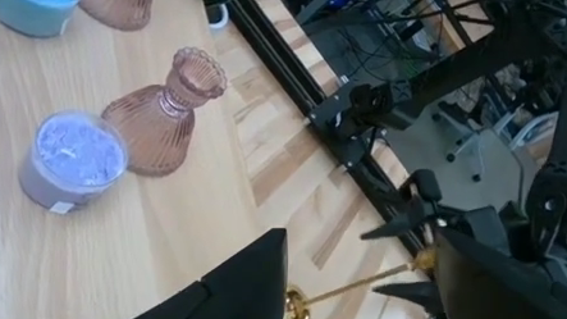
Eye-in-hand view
> More than 600 mm between the camera and point <284, 35>? (yes/no)
yes
> Which one is deeper in the image, point <342, 313> or point <211, 285>?
point <342, 313>
> How far away from the viewer does point <337, 33> sit? Use millimetres. Roughly is fine. Leave out the unit.
2734
> What's the camera depth reading for point <219, 185>? Use millimetres. Roughly is fine. Leave out the unit.
374
